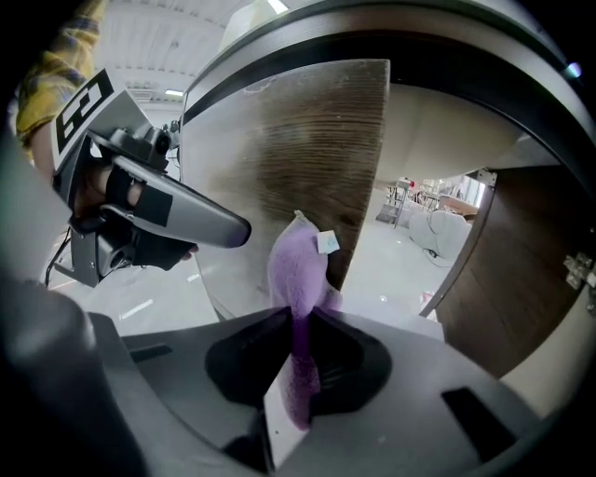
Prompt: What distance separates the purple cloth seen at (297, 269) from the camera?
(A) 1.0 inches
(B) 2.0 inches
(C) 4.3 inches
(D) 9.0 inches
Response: (C)

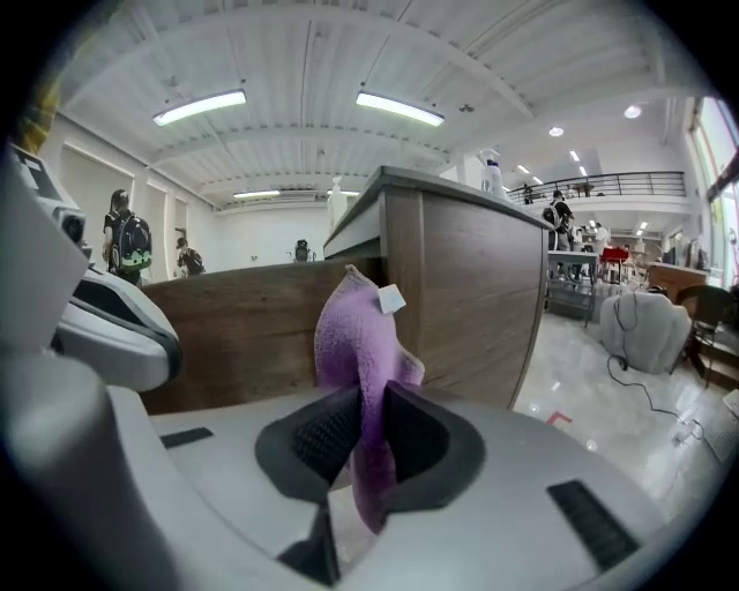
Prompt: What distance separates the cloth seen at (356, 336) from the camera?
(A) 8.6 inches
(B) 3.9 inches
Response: (B)

